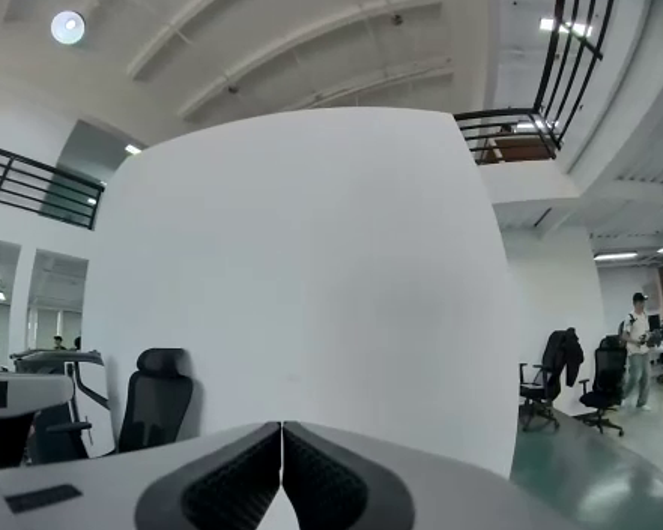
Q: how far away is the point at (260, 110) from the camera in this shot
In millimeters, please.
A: Somewhere near 4817 mm.
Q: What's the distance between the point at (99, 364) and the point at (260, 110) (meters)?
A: They're about 5.812 m apart.
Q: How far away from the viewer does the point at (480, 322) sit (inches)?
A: About 25.3 in from the camera.
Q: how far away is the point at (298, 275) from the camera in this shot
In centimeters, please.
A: That's 88.4 cm.
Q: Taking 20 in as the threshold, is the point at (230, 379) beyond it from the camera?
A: Yes
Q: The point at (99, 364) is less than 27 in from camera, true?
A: No
